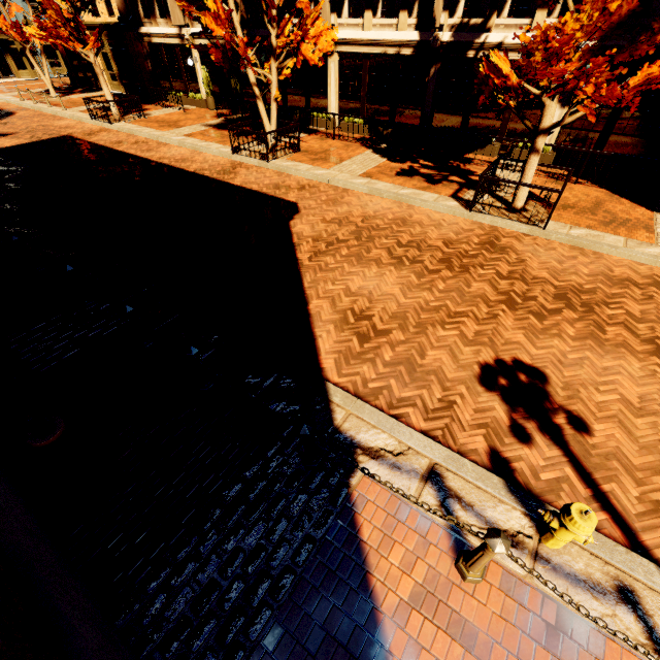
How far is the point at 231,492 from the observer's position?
390 cm

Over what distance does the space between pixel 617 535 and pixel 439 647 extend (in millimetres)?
2418

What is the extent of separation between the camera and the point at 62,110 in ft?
66.4

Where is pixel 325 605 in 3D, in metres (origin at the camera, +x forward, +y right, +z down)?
(3.17, -0.04, 2.65)

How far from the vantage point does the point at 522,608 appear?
315 cm

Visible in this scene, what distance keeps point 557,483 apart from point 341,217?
803 centimetres

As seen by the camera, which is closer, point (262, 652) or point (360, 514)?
point (262, 652)

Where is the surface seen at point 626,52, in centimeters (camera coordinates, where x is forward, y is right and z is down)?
(652, 586, -549)

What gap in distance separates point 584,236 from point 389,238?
4991mm

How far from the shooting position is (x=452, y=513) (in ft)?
12.3

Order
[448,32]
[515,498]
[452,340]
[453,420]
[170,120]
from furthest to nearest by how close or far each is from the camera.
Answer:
[170,120]
[448,32]
[452,340]
[453,420]
[515,498]

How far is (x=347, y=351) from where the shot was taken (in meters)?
5.76

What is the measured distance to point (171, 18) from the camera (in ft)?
59.3

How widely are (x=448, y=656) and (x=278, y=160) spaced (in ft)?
47.1

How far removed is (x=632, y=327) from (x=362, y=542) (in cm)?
642

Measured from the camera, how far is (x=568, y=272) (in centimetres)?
756

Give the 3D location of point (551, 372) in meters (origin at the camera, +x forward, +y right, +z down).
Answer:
(5.41, 3.62, 0.70)

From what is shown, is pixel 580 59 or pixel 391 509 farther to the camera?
pixel 580 59

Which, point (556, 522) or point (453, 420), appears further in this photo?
point (453, 420)

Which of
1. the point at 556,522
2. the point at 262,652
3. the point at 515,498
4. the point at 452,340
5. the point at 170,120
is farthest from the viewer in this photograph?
the point at 170,120

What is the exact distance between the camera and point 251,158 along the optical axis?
43.6 feet

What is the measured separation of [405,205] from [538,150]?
3590 millimetres

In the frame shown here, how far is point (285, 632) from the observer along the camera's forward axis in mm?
3031
